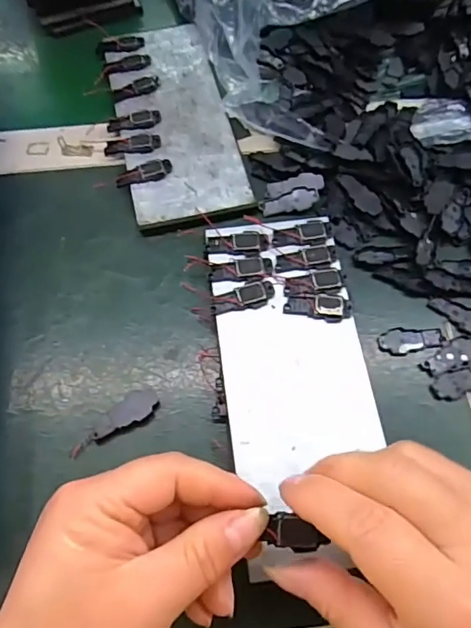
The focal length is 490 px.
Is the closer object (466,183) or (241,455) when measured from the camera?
(241,455)

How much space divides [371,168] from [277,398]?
0.585 ft

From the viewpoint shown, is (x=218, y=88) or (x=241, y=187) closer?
(x=241, y=187)

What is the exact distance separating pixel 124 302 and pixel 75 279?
0.119ft

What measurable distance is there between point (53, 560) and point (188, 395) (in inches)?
4.86

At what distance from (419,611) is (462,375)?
16.8cm

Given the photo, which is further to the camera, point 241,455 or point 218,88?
point 218,88

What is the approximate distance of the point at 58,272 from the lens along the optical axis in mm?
312

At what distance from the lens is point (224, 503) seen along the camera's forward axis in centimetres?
19.5

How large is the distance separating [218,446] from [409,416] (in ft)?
0.355

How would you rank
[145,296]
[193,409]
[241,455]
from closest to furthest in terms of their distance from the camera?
[241,455], [193,409], [145,296]

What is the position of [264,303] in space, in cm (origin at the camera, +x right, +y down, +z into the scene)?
(1.7, -0.6, 28.7)

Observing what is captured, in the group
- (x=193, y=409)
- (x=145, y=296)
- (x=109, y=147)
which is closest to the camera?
(x=193, y=409)

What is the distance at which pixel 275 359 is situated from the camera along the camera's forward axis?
0.276 metres

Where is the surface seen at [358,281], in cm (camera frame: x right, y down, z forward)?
(7.9, -2.1, 31.3)

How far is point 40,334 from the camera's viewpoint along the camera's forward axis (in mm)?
293

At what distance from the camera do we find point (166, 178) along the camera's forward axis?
33.7 cm

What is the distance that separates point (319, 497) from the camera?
0.573 ft

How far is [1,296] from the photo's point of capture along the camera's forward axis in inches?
11.96

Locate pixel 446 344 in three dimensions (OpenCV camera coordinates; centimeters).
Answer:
(12.7, 1.8, 29.2)

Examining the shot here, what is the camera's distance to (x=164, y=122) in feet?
1.176

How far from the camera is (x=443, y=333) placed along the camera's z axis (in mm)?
294

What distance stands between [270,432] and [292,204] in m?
0.158
